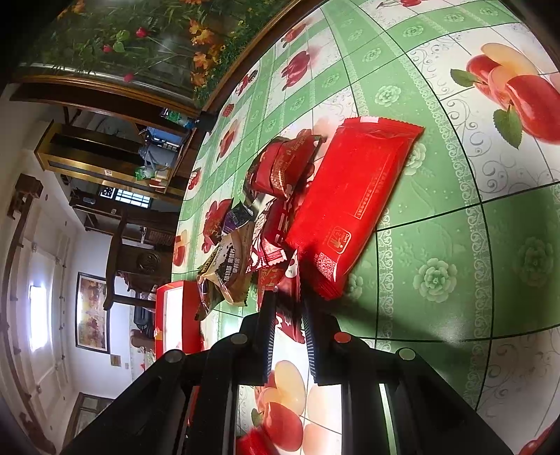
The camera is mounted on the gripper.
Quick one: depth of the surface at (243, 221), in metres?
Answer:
approximately 0.212m
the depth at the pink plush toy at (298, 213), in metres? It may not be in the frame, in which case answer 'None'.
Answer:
None
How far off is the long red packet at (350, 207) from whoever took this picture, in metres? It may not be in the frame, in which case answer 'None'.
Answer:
approximately 0.112m
